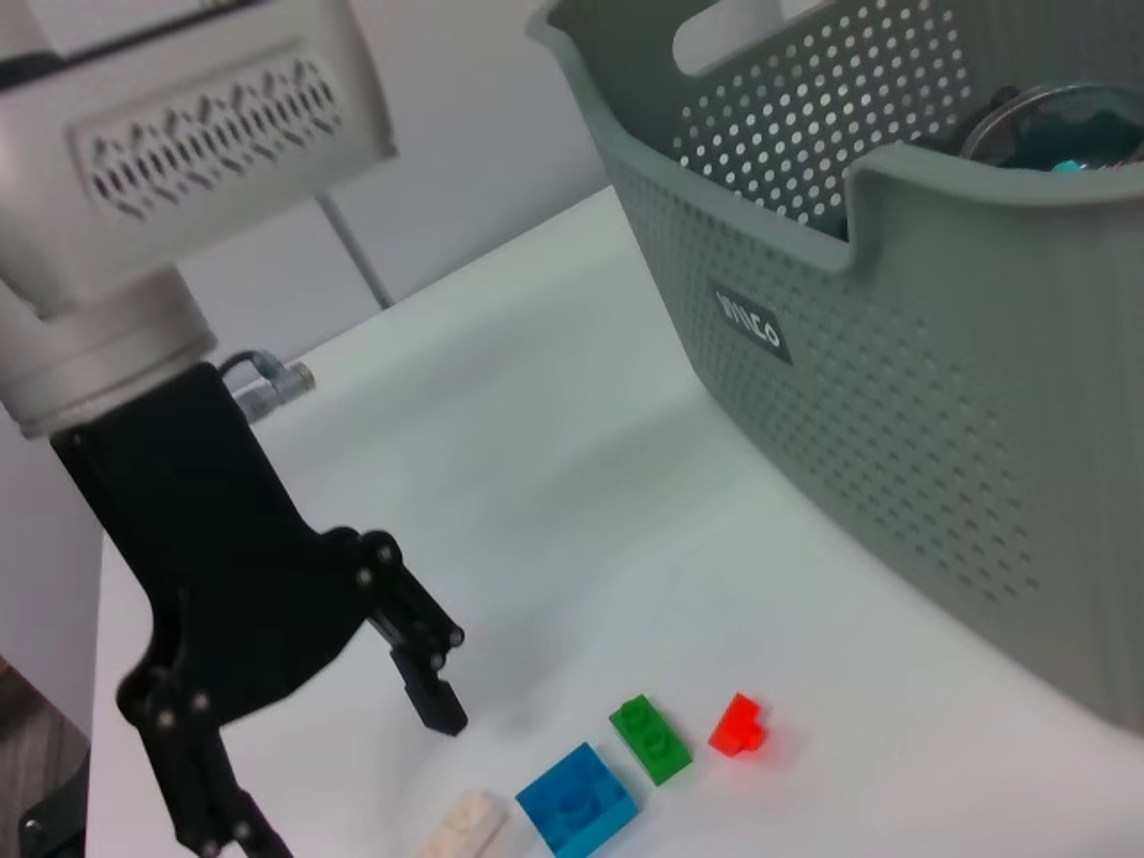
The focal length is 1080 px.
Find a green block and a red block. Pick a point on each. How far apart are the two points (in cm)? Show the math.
Green block: at (637, 723), depth ≈ 38.6 cm
Red block: at (740, 733), depth ≈ 36.5 cm
Difference in the image plane ≈ 3.4 cm
Depth difference = 38.6 - 36.5 = 2.1 cm
Total distance = √(difference in the image plane² + depth difference²) = √(3.4² + 2.1²) = 4.0 cm
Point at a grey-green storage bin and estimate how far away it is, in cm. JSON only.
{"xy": [935, 367], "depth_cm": 28.0}
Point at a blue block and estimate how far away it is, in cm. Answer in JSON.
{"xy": [578, 805], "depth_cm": 37.0}
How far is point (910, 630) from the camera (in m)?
0.384
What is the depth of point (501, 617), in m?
0.476
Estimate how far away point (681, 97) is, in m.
0.518
